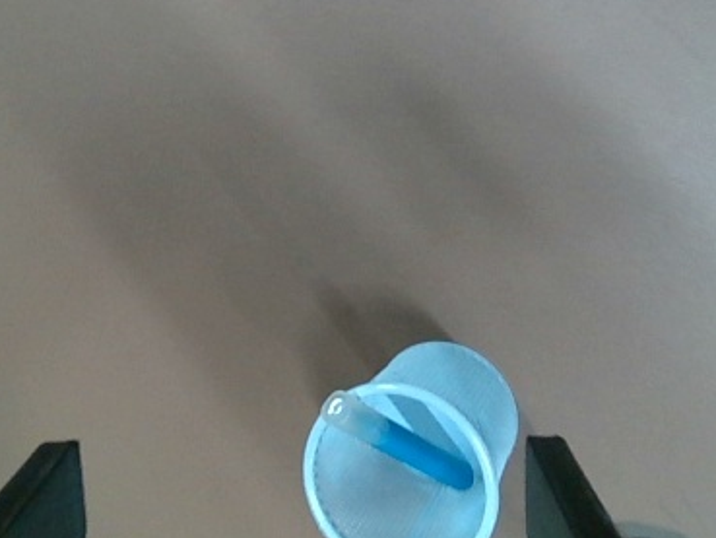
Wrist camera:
**Question:** To get my fingers lined up with the pale blue cup at pixel (414, 488), which way and how far do I move sideways? Measure in inches. Number only. Positive means right.
**Answer:** 1.8

**Question:** To get my fingers lined up with the blue marker at pixel (402, 441), which way and how far do I move sideways? Measure in inches. Number only. Use signs: + is right.
**Answer:** 1.4

**Question:** How far vertically does the pale blue cup at pixel (414, 488) sit from the gripper's forward line, in the gripper's own frame? Measure in inches. Number only. Use signs: + is up.
**Answer:** -5.2

**Question:** What's the forward offset of the blue marker at pixel (402, 441) from the fingertips along the tool axis? Measure in inches. Number only.
**Answer:** 7.2

**Question:** Measured only along the gripper's pointing direction, how far away from the fingertips is the pale blue cup at pixel (414, 488)? Measure in inches. Number only.
**Answer:** 8.6

